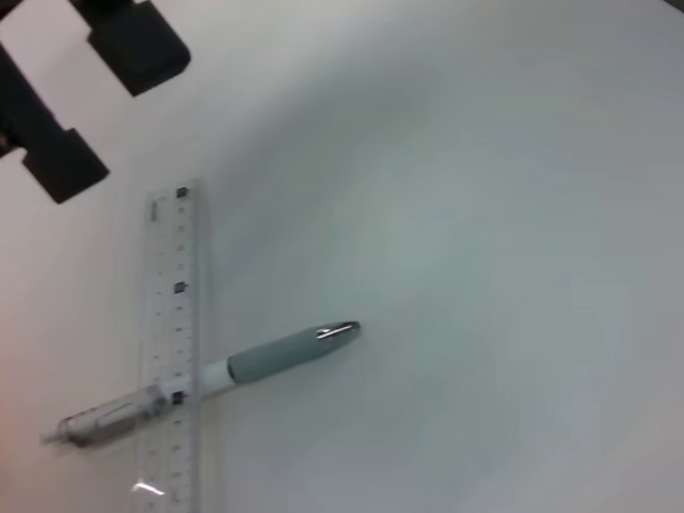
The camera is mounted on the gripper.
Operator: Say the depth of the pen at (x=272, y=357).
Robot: 0.299 m
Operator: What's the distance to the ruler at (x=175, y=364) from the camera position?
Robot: 0.312 m
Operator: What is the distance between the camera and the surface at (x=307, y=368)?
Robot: 0.302 m
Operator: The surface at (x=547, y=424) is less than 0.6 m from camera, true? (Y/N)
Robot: Y
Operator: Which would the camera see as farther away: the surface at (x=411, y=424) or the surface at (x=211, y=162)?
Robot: the surface at (x=211, y=162)
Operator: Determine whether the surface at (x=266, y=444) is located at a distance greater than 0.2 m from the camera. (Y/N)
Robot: Y
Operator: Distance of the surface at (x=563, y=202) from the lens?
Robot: 0.290 m
